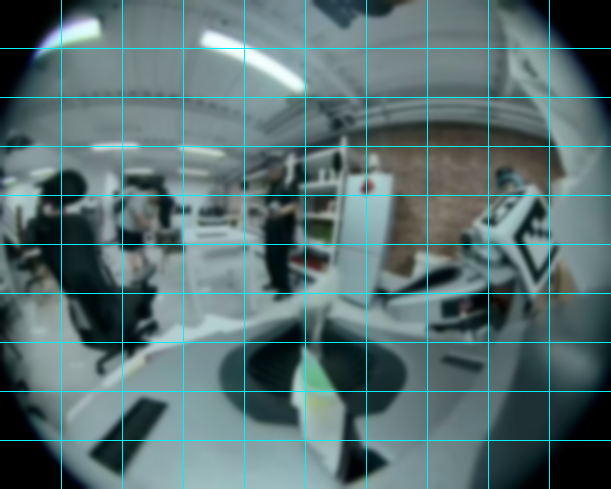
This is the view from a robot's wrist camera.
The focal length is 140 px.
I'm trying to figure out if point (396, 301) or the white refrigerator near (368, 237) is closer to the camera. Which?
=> point (396, 301)
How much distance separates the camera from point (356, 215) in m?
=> about 1.5 m
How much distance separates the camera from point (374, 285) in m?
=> about 1.5 m
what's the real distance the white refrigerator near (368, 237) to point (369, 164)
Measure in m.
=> about 0.9 m
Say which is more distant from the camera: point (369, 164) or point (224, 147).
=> point (224, 147)
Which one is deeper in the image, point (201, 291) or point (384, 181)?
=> point (201, 291)
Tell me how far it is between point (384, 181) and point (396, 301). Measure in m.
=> about 1.5 m
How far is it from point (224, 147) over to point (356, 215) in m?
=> about 4.3 m
